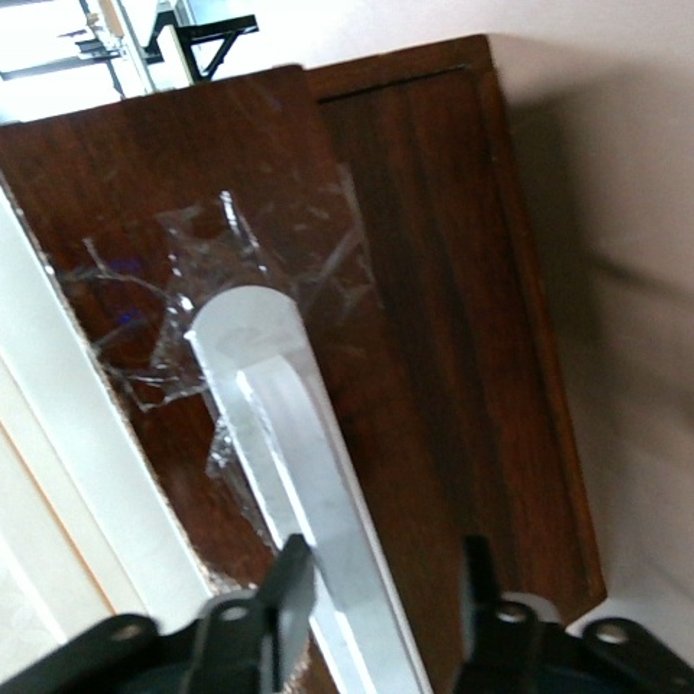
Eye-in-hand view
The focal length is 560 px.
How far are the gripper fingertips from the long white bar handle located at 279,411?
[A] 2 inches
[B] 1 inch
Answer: A
